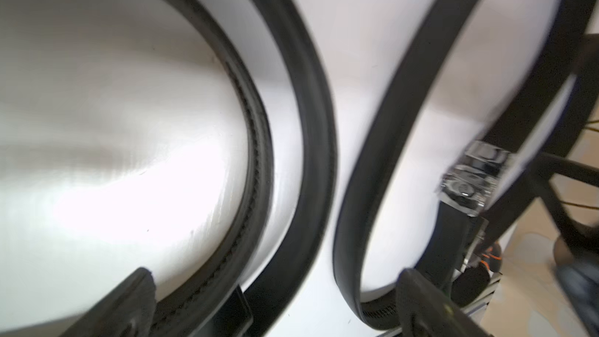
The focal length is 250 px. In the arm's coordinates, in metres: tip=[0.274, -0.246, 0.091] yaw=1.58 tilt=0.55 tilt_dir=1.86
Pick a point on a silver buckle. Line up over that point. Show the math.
Silver buckle: pixel (470, 179)
Where the gripper would land: (217, 193)
Offset right in the image ≈ 0.268 m
Offset up in the image ≈ -0.044 m, after correcting for the viewing angle (in raw pixels, the point is above the landing spot)
Image right, in the arm's axes = (cos(yaw), sin(yaw)) = (cos(1.58), sin(1.58)) = (-0.009, 1.000)
Image up, in the arm's axes = (-sin(yaw), cos(yaw)) = (-1.000, -0.009)
Move = offset right · image right + offset up · image up = 0.268 · (-0.009, 1.000) + (-0.044) · (-1.000, -0.009) = (0.042, 0.268) m
Goal = tip + move = (0.274, -0.246) + (0.042, 0.268) = (0.316, 0.022) m
Length of the move = √(0.042² + 0.268²) = 0.271 m
Lined up to begin with (within 0.02 m)? 0.271 ≥ 0.02, so no
